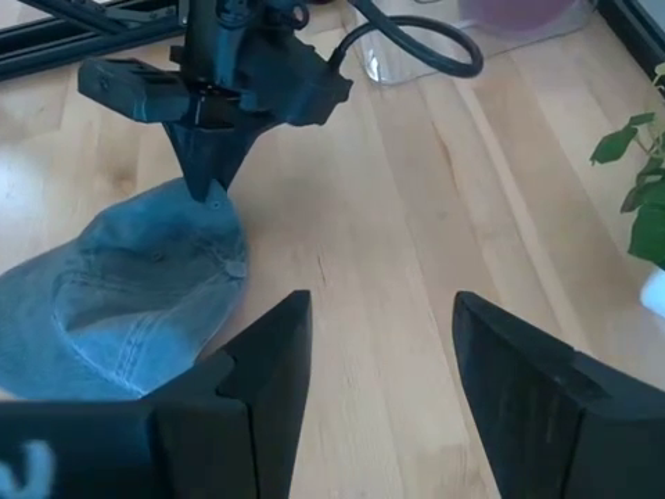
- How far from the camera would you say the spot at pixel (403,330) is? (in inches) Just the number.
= 12.8
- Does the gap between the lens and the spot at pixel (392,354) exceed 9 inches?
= yes
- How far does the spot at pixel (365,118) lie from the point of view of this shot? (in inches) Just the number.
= 16.8
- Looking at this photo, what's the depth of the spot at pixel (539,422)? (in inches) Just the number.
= 2.7
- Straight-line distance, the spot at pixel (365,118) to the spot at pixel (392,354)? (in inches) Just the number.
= 8.9
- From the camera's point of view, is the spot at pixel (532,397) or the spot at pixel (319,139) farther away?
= spot at pixel (319,139)
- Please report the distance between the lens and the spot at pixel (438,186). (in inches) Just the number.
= 14.9
